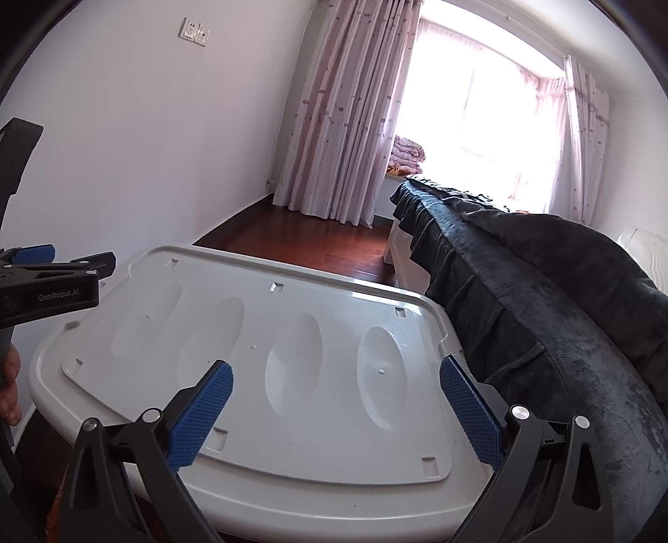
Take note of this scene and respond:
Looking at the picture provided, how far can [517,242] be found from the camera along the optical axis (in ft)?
1.437

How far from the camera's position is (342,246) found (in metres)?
1.620

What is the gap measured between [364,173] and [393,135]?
38.7cm

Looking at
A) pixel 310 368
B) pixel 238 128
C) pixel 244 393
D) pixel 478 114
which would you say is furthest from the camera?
pixel 478 114

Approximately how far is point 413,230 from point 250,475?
34.53 inches

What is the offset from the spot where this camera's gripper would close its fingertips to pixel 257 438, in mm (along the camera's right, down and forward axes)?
(-80, 112, 89)

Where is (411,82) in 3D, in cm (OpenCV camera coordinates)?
(65.9, -182.7, 164.8)

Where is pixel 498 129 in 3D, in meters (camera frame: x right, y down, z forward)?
(1.670, -1.653, 1.860)

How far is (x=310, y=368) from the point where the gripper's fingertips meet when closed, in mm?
202

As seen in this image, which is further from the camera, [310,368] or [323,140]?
[323,140]

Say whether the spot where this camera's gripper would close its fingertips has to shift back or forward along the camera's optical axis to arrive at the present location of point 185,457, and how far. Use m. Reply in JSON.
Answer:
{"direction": "back", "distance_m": 0.071}

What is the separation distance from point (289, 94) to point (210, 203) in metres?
1.185

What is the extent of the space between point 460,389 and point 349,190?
6.331 feet

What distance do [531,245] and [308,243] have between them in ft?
4.177

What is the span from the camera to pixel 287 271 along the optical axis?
0.489m

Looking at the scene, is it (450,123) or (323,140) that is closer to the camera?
(323,140)

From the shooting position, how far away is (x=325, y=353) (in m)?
0.345

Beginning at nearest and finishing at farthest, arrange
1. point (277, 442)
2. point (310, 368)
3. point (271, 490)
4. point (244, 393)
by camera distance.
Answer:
point (271, 490)
point (277, 442)
point (244, 393)
point (310, 368)

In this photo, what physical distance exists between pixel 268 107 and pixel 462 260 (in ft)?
5.126

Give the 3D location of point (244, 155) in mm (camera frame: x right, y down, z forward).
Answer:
(-537, -790, 1295)

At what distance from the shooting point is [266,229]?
5.230 feet

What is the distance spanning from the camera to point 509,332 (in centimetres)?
30.3

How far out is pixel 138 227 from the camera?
2.120ft

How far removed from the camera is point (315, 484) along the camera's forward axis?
0.190 m

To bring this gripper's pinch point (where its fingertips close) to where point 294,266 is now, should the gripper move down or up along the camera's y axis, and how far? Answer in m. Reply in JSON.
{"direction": "up", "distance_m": 0.083}

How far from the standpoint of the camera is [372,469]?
0.212 metres

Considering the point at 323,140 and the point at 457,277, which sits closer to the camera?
the point at 457,277
